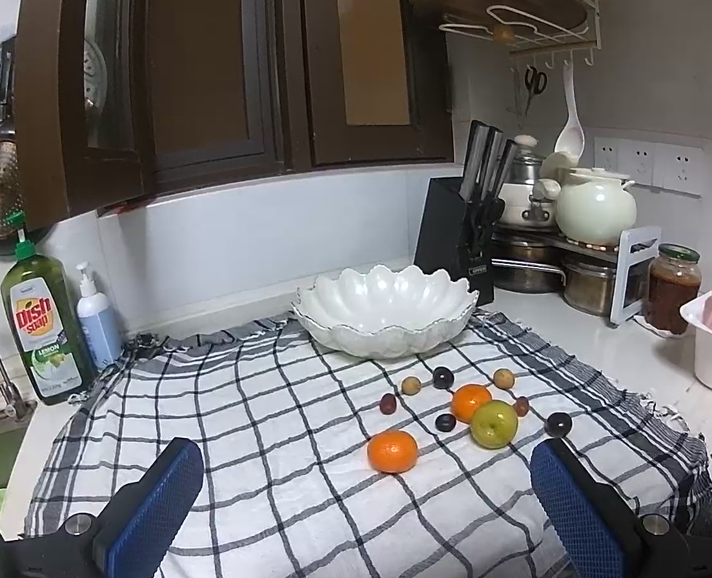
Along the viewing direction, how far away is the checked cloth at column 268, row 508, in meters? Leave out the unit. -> 0.307
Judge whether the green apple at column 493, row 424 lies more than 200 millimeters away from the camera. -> yes
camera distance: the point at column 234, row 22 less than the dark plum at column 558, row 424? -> no
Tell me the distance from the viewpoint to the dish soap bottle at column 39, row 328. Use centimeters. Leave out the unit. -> 44.5
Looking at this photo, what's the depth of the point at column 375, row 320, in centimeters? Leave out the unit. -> 67.3
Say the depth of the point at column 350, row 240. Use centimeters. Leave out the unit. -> 78.1
